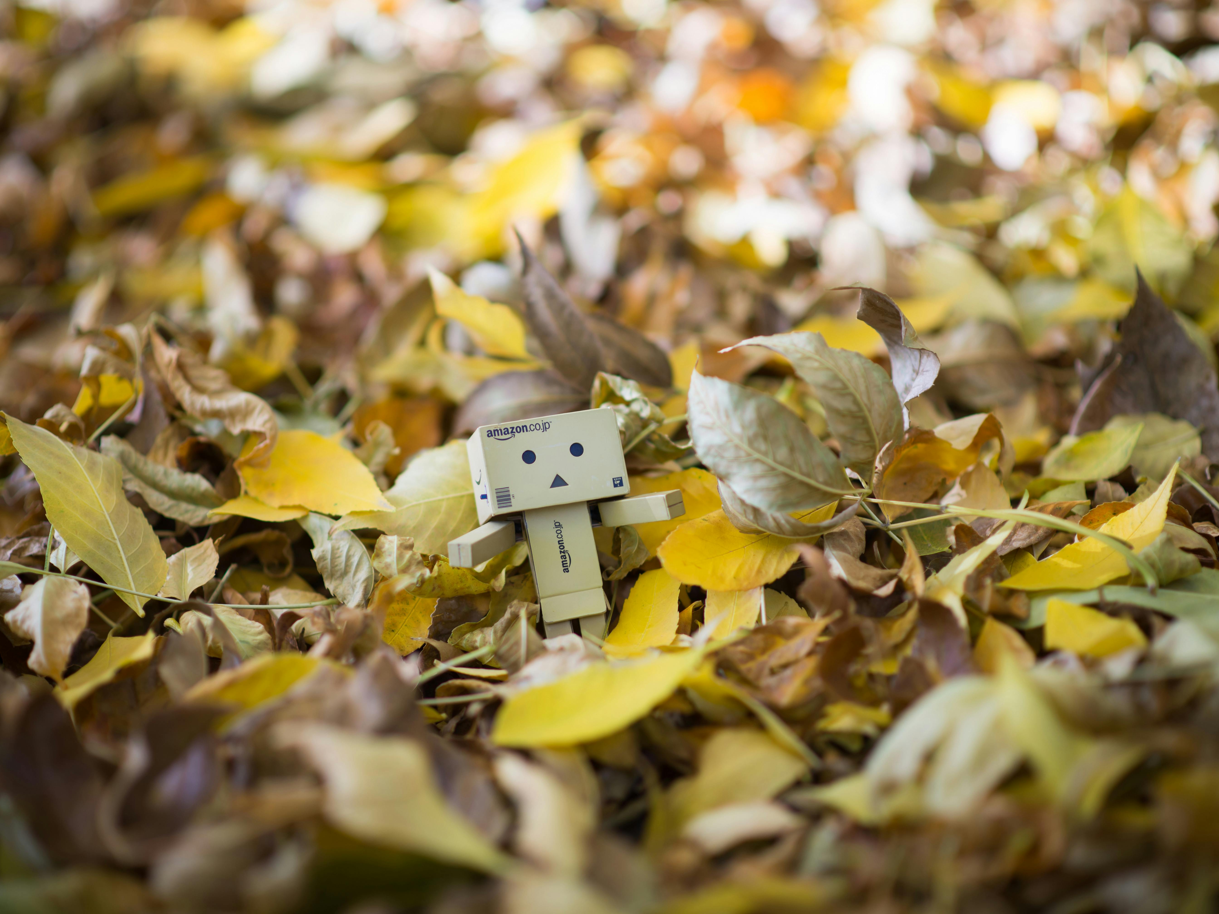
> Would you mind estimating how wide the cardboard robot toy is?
I'd put it at 0.082 metres.
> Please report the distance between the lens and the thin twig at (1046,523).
The thin twig at (1046,523) sits about 0.325 metres away.
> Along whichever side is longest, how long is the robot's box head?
I'd guess 0.056 metres.
